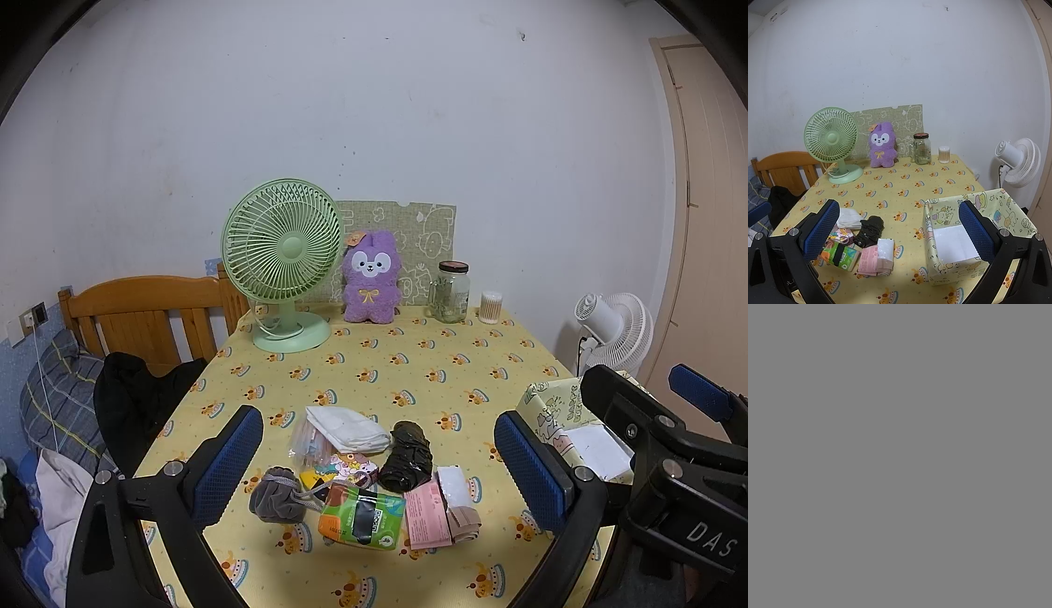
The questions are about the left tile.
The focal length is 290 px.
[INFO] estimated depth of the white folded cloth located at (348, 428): 30.8 cm
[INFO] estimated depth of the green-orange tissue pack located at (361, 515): 21.7 cm
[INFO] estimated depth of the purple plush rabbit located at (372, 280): 64.6 cm
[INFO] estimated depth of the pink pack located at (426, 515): 23.7 cm
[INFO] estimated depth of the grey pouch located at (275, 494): 22.9 cm
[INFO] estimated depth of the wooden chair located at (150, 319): 70.9 cm
